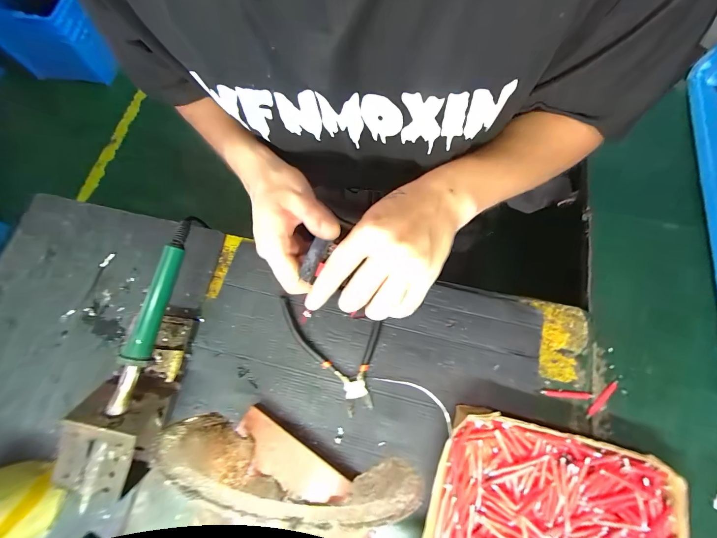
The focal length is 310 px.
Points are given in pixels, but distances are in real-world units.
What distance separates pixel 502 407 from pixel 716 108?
0.578 meters

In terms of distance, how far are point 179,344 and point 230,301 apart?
2.97 inches

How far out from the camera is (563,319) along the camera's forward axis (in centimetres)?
38.6

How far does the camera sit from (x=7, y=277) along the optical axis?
38.8 centimetres

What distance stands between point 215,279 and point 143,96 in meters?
1.473

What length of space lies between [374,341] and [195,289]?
0.797 ft

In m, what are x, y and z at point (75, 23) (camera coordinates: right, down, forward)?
(-1.030, -0.892, 1.112)

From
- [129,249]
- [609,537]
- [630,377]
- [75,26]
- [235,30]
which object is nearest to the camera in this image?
[235,30]

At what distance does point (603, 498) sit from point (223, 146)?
1.709 ft

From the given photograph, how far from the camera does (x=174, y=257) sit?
0.328 metres

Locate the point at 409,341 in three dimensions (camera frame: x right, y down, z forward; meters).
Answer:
(0.064, 0.090, 0.383)

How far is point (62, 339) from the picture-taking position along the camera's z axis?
0.380m

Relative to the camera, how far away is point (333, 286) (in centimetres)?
26.0

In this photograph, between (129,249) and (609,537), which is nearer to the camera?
(609,537)

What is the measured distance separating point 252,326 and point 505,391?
319 mm

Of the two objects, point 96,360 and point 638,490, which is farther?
point 96,360

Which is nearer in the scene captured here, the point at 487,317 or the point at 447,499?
the point at 447,499

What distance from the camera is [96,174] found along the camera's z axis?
1.261 meters

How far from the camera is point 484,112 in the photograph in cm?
23.6

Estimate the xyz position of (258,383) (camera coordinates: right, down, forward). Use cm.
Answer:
(-11.9, 13.8, 36.6)

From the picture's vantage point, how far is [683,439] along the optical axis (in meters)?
0.352

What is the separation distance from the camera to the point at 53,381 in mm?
375

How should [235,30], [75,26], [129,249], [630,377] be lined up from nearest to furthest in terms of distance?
[235,30] → [630,377] → [129,249] → [75,26]
